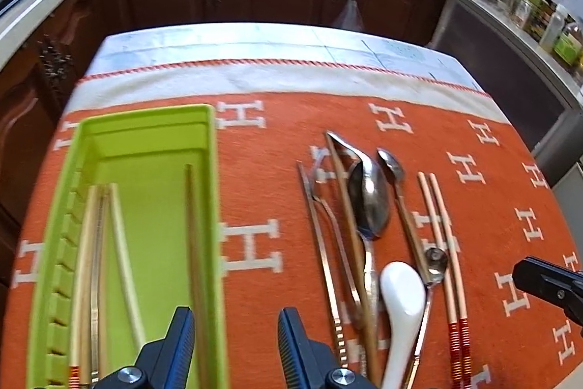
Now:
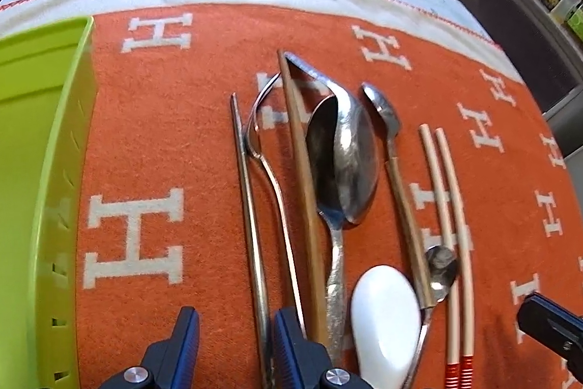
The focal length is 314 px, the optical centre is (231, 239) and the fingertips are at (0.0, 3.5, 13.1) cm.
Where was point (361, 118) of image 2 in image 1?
[378, 173]
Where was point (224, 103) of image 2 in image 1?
[294, 167]
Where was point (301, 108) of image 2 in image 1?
[341, 169]
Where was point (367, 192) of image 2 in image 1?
[384, 218]
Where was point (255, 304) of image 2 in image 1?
[326, 283]
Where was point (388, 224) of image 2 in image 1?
[400, 237]
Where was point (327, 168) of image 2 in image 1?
[360, 205]
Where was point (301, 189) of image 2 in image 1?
[346, 218]
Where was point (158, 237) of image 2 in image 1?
[265, 246]
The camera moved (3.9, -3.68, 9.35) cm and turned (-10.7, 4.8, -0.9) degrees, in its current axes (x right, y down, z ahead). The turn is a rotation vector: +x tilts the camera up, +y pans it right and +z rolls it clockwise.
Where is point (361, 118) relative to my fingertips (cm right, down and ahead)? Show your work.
In image 1: (378, 173)
Lens distortion: too large to triangulate
Depth by eye ≈ 14.1 cm
Right of the camera ≈ 6.6 cm
Down from the camera ≈ -6.1 cm
Offset = (right, down, depth) - fingertips = (6.6, -6.1, 14.1) - (0.0, 3.5, 13.1) = (6.6, -9.6, 1.0) cm
If I closed now, would that point be between the fingertips? no
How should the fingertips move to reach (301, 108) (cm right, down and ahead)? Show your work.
In image 1: (341, 169)
Lens distortion: too large to triangulate
Depth by eye ≈ 16.8 cm
Right of the camera ≈ 4.1 cm
Down from the camera ≈ -7.6 cm
Offset = (right, down, depth) - fingertips = (4.1, -7.6, 16.8) - (0.0, 3.5, 13.1) = (4.1, -11.1, 3.7) cm
If I closed now, would that point be between the fingertips? no
